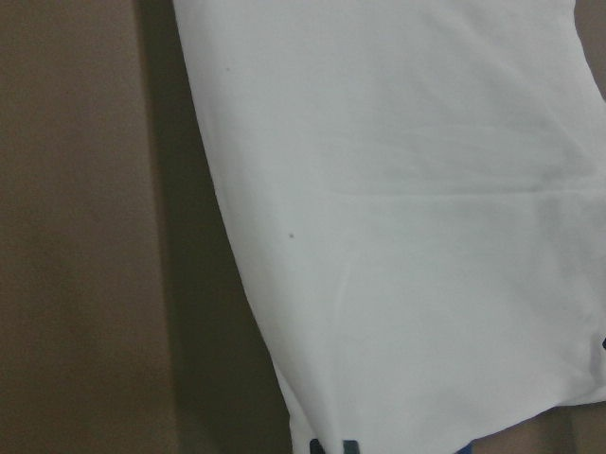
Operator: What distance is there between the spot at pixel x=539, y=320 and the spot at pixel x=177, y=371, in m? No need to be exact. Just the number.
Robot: 0.22
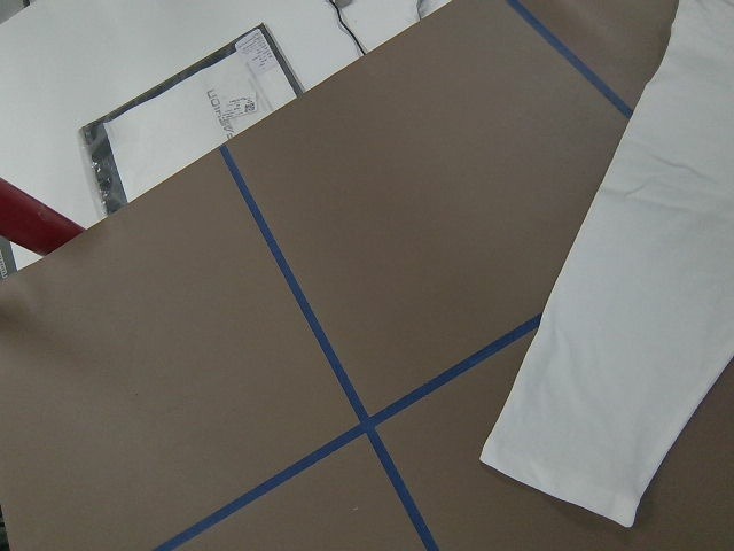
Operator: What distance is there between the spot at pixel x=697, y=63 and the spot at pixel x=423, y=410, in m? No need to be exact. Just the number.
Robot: 0.47
